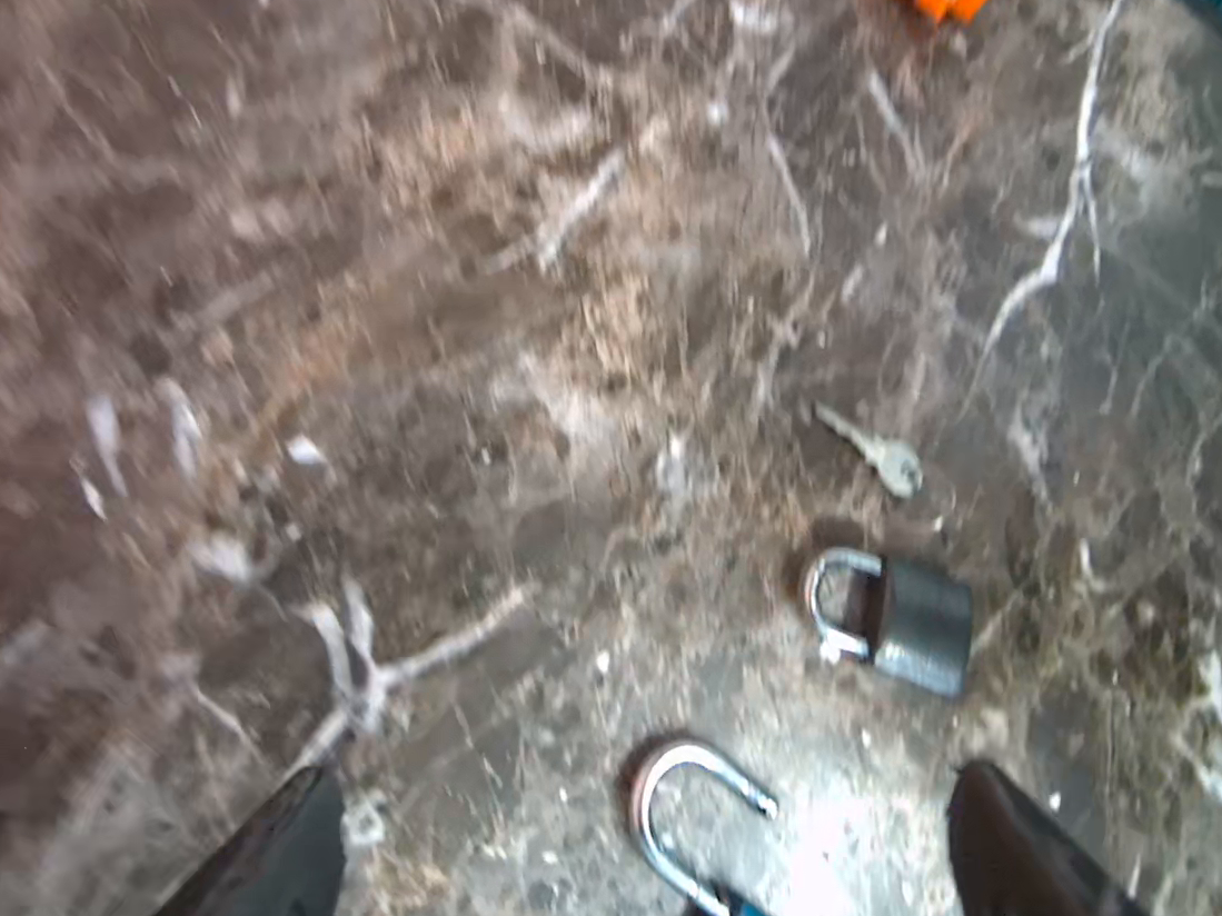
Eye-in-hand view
Sliding the key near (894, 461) over to the small dark padlock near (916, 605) would move it in the image in this vertical direction: down.
The direction the small dark padlock must move sideways to be horizontally centred in the image is left.
the way the key has to move sideways to be horizontally centred in the shot: left.
